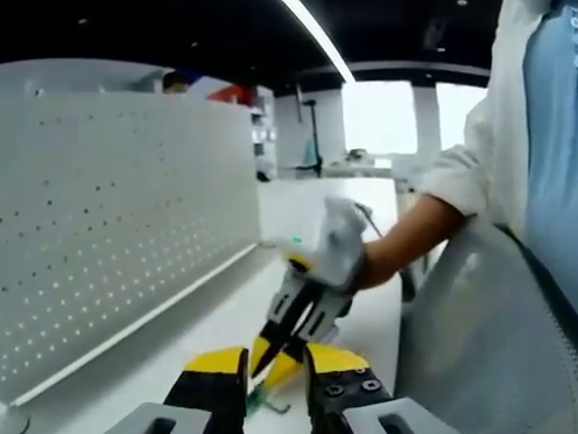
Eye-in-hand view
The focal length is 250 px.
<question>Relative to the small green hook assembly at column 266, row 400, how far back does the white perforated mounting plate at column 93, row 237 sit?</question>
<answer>5.2 cm</answer>
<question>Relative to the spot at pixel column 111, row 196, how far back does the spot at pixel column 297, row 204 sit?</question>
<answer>84.0 cm</answer>
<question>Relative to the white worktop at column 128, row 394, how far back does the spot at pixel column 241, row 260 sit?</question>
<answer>37.9 cm</answer>
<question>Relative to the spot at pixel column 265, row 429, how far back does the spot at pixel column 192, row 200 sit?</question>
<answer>27.3 cm</answer>
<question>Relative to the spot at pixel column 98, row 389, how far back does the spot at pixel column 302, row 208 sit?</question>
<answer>85.6 cm</answer>
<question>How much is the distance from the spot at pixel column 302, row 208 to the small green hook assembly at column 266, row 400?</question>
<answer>86.6 cm</answer>
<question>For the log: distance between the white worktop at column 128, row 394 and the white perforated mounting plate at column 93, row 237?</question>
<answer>21.4 cm</answer>
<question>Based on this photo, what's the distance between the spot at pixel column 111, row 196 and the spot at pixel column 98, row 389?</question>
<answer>26.9 cm</answer>
